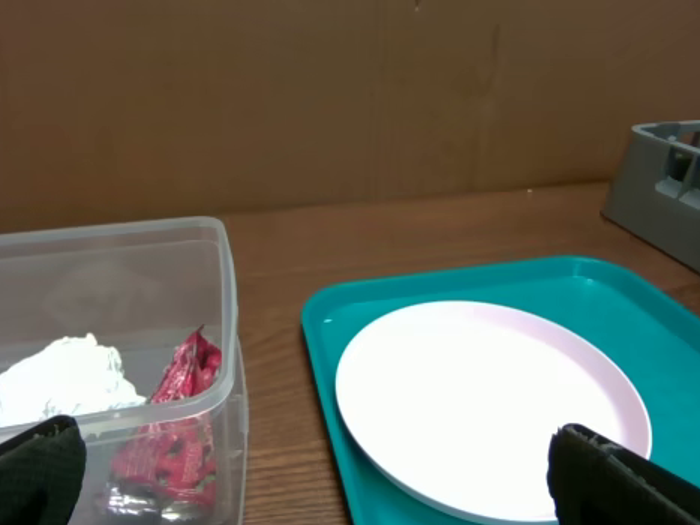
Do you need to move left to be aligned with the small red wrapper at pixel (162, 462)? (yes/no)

yes

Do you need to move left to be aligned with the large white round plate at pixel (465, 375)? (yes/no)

no

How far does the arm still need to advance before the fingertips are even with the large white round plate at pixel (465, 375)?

20.3 centimetres

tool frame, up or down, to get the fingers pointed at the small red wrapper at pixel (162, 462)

down

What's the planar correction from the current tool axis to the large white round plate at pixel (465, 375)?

right by 10.3 centimetres, down by 14.3 centimetres

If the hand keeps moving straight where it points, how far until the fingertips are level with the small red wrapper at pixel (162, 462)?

7.8 centimetres

